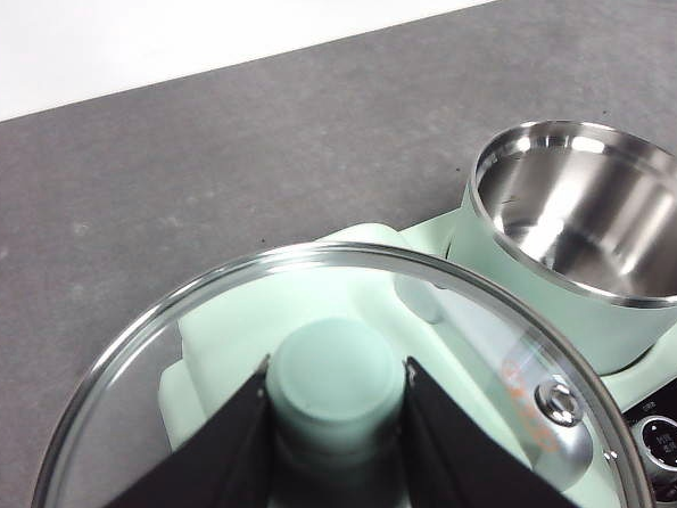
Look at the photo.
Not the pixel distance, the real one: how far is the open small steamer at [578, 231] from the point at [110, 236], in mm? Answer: Around 394 millimetres
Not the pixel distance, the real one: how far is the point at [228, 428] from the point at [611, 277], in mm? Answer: Around 380 millimetres
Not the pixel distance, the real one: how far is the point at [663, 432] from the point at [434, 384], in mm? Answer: Around 262 millimetres
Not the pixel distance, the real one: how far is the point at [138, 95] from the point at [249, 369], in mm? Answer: Around 523 millimetres
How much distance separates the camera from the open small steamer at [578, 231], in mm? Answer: Around 404 millimetres
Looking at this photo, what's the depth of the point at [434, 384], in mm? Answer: Around 104 millimetres
